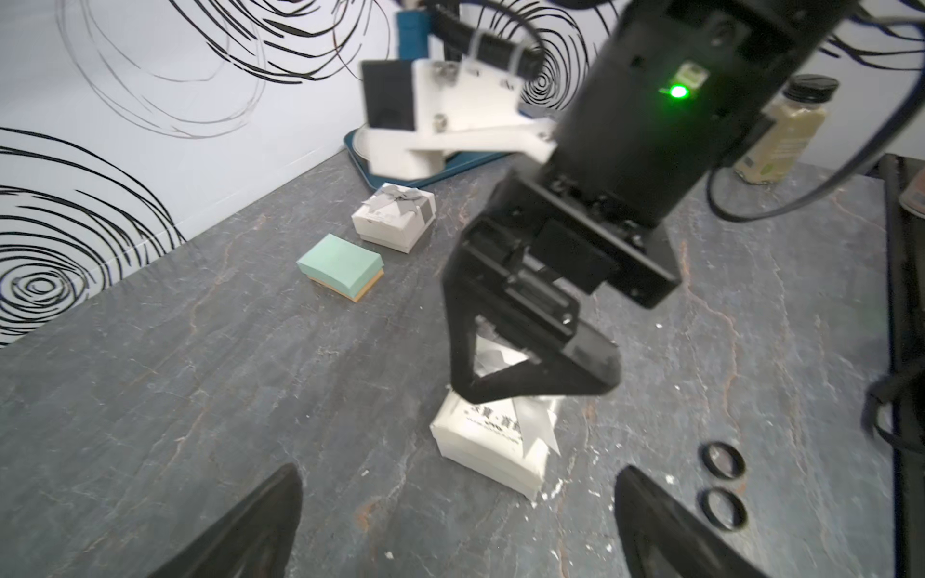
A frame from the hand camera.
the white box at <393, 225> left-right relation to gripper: left
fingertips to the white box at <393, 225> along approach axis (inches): 12
